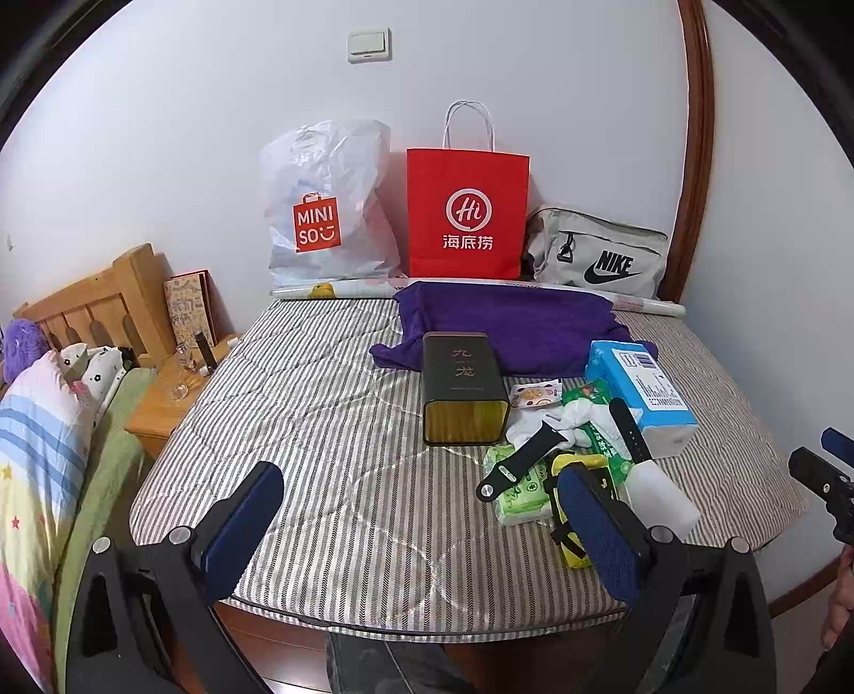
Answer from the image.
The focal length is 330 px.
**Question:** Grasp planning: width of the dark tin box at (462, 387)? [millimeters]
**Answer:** 79 millimeters

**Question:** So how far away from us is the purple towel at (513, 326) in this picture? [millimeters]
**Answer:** 505 millimeters

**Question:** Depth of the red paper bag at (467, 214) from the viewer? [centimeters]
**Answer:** 56.0 centimeters

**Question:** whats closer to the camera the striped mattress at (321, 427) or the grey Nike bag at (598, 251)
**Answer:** the striped mattress

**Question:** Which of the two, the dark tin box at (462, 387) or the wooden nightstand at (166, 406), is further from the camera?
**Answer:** the wooden nightstand

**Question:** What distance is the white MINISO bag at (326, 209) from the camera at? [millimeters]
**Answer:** 499 millimeters

